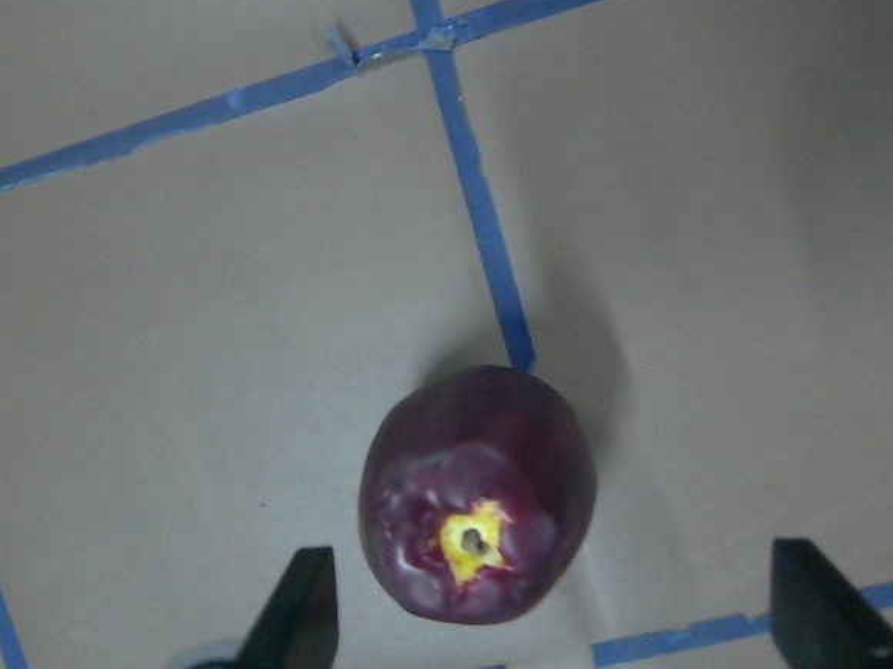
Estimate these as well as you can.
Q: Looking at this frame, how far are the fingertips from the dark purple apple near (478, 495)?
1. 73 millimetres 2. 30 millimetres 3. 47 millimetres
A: 3.
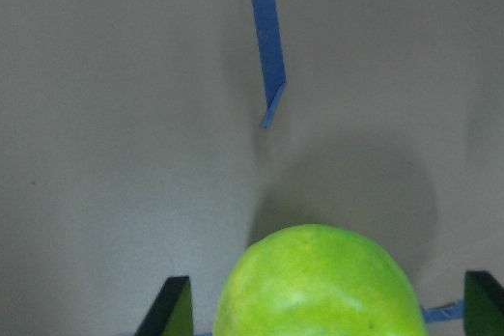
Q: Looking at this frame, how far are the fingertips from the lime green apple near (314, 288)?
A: 4 millimetres
